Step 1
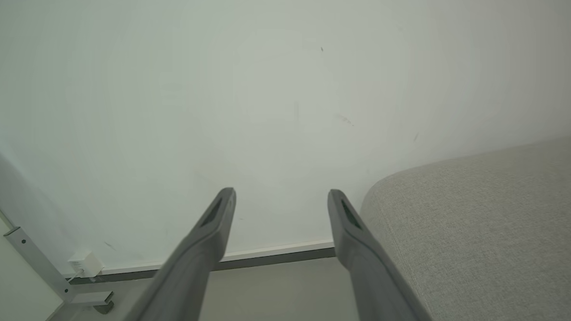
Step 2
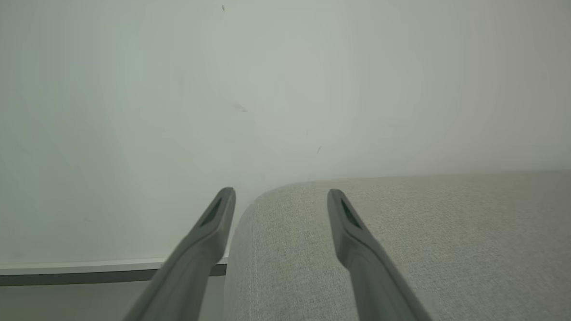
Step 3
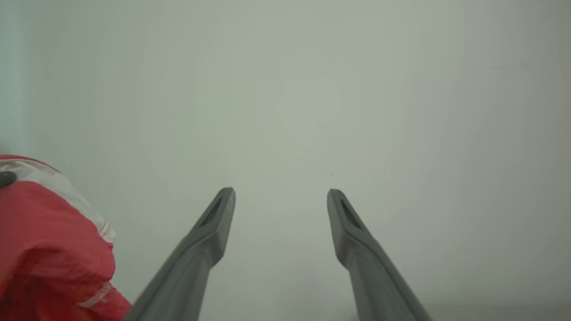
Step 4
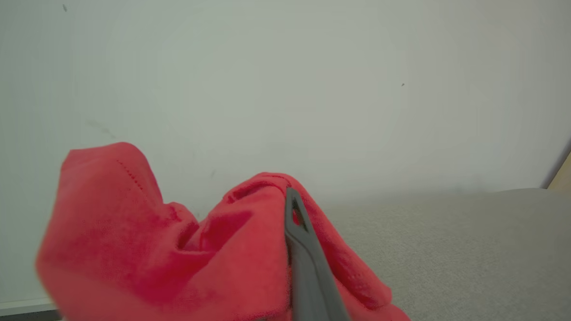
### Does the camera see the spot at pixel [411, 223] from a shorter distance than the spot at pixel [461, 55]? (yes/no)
yes

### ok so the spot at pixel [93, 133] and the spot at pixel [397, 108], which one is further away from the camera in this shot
the spot at pixel [397, 108]

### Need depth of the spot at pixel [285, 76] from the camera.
approx. 0.388 meters

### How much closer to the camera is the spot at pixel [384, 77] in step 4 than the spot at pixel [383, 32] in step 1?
0.078 meters

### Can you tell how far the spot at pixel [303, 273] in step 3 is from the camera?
approx. 0.626 meters

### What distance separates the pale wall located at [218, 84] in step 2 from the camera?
approx. 0.435 meters

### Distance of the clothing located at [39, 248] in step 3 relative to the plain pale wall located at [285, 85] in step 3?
approx. 0.551 meters

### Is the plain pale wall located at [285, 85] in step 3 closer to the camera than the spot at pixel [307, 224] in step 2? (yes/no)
no

